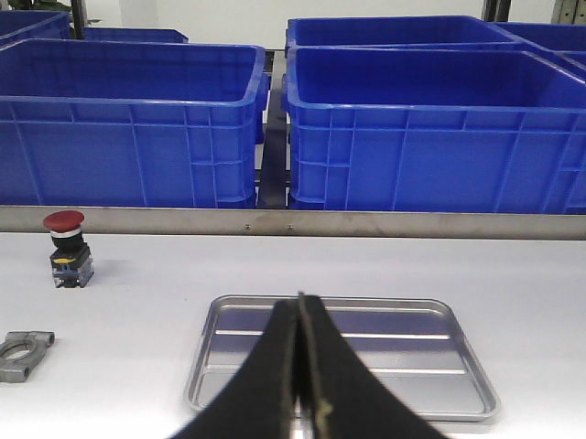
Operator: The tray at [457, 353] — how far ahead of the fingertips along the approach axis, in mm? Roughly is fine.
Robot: 228 mm.
